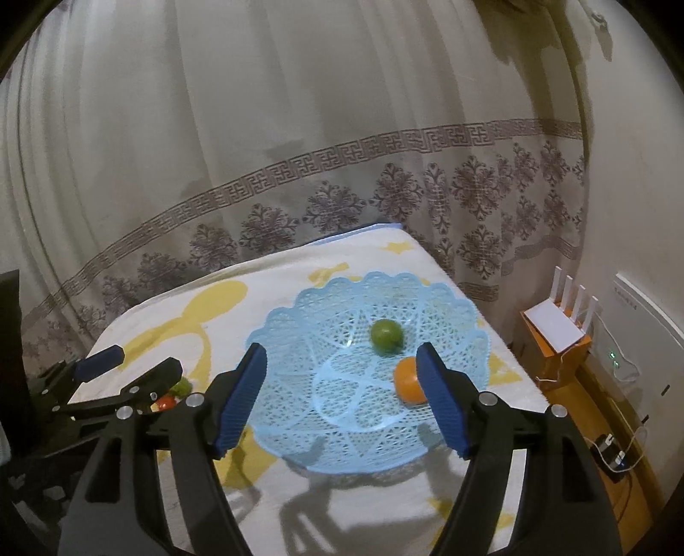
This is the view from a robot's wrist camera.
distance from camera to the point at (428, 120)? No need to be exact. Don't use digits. Forty-one centimetres
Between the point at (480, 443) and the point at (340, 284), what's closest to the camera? The point at (480, 443)
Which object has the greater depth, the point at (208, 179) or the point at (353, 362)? The point at (208, 179)
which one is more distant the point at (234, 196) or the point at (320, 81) The point at (234, 196)
